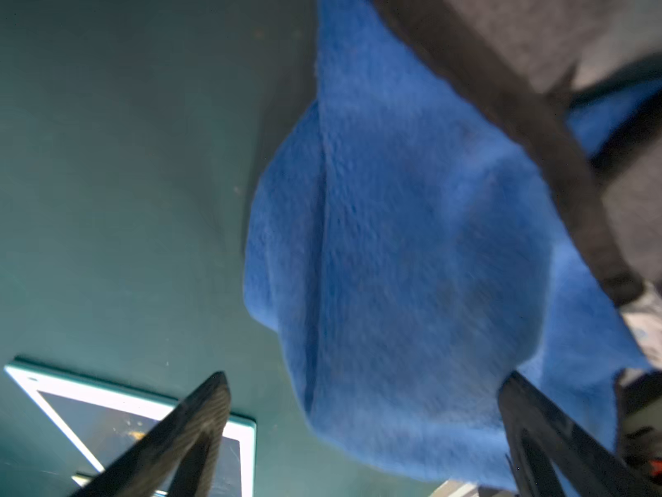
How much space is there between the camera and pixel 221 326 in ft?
0.53

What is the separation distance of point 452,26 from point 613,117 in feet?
0.16

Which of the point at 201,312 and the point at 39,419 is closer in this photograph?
the point at 201,312

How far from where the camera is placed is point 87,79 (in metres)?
0.10

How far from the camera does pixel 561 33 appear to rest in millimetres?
61

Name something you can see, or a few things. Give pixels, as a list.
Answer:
- blue cloth (389,258)

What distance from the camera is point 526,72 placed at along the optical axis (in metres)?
0.07

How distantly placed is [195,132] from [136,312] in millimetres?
118

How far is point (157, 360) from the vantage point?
197mm

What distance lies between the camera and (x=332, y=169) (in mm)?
79

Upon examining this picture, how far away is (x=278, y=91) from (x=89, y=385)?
0.861 feet

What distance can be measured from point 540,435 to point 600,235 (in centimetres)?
6.1

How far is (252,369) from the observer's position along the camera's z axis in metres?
0.18

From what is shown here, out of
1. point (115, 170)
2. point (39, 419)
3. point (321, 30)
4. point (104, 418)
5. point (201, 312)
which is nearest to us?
point (321, 30)

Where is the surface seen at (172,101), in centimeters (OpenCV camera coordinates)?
(-5.1, -4.5, 9.4)

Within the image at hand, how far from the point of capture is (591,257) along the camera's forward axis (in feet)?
0.28

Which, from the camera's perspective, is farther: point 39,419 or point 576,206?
point 39,419

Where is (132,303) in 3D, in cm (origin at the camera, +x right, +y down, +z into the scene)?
(-10.8, 2.7, 16.5)
